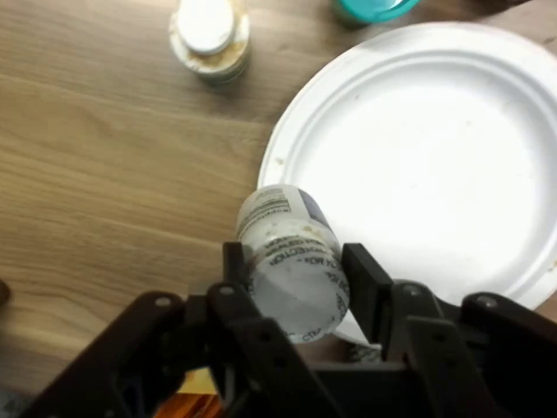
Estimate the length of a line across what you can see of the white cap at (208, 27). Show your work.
Actual size ≈ 2.6 cm
Edge pixels: (177, 27), (234, 27)
Size in the image = 234 - 177 = 57 px
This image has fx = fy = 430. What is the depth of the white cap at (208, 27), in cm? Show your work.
Distance = focal length · actual size / size in the image = 430 · 2.6 / 57 = 19.6 cm
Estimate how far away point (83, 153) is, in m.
0.315
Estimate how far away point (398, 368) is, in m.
0.098
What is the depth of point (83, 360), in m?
0.095
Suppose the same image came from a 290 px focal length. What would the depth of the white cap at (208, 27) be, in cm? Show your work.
Distance = focal length · actual size / size in the image = 290 · 2.6 / 57 = 13.2 cm
